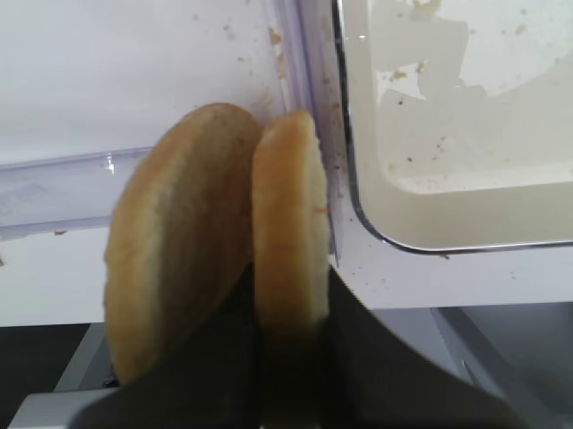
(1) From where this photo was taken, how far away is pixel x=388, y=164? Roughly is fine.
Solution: I'd say 17 centimeters.
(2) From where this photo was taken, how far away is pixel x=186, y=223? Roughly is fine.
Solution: I'd say 11 centimeters.
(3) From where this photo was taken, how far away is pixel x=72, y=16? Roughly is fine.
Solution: I'd say 15 centimeters.
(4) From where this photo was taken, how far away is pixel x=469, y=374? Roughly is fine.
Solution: I'd say 38 centimeters.
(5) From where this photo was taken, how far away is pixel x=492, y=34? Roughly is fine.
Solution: I'd say 14 centimeters.
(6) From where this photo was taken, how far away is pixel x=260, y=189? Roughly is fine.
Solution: I'd say 9 centimeters.
